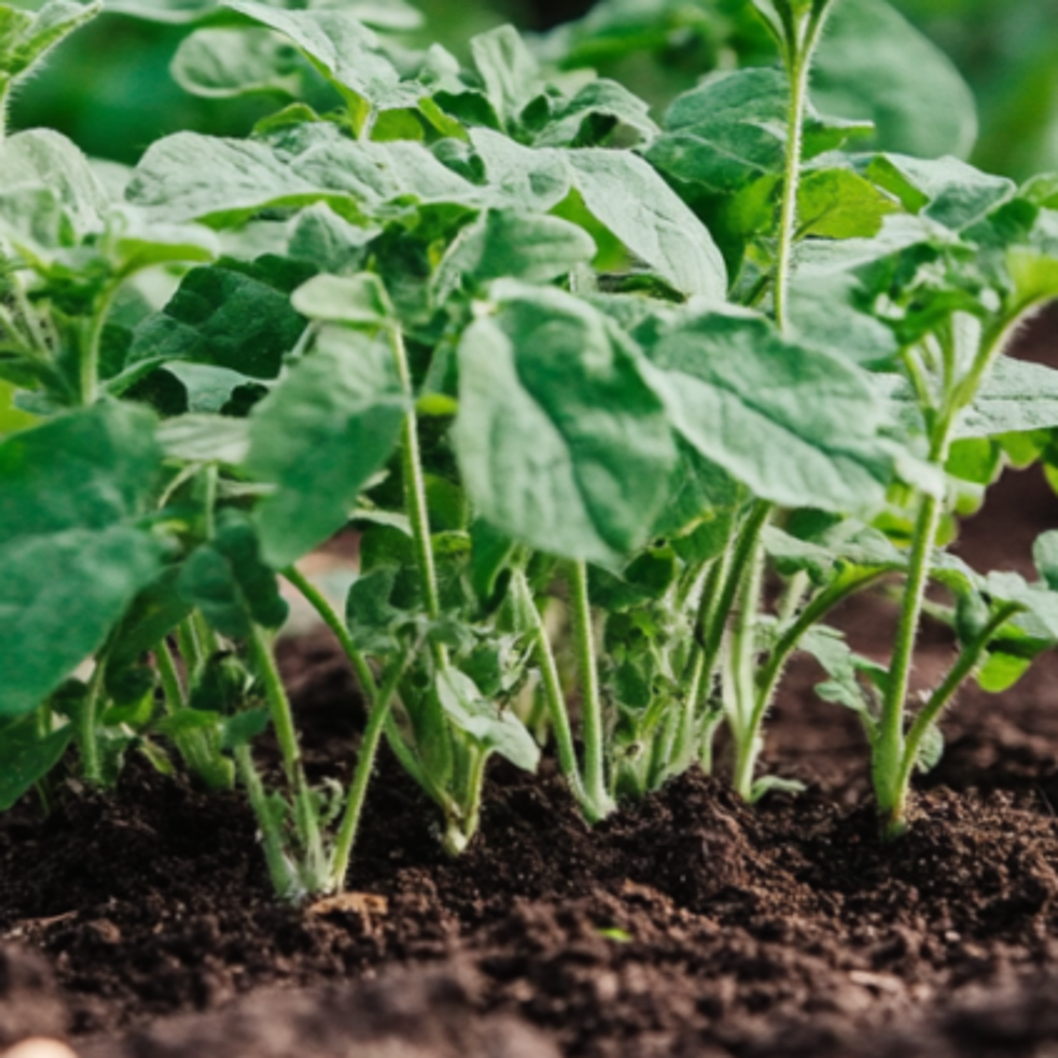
Between the plant stem at 899,676 and the broad green leaf at 38,559, the greater distance from the camera belongs to the plant stem.
